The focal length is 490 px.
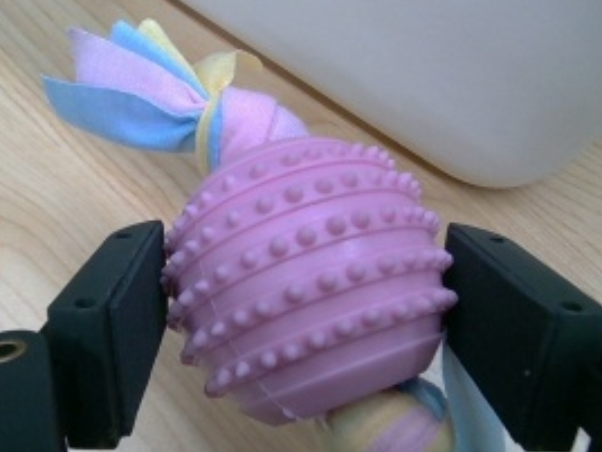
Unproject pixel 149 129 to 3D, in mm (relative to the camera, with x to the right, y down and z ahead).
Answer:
(-35, -22, 111)

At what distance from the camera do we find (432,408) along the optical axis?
0.09 meters

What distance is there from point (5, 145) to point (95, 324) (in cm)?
15.7

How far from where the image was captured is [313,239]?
0.264 feet

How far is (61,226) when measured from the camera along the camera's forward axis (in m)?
0.17

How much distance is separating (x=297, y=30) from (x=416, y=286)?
0.13 meters

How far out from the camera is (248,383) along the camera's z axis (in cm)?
8.2

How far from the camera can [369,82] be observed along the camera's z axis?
7.11 inches

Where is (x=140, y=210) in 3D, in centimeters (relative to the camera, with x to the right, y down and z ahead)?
(-6.1, -0.6, 18.0)

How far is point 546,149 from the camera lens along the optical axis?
164 mm

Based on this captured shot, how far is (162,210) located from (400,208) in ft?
0.38

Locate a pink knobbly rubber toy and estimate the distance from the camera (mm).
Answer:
(306,275), 79 mm

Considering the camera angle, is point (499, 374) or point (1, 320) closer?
point (499, 374)

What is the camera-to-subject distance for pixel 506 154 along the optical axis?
0.557 feet

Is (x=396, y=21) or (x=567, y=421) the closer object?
(x=567, y=421)

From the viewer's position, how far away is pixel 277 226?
83 millimetres

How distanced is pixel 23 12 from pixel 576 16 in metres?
0.22

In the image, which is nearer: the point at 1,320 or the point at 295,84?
the point at 1,320
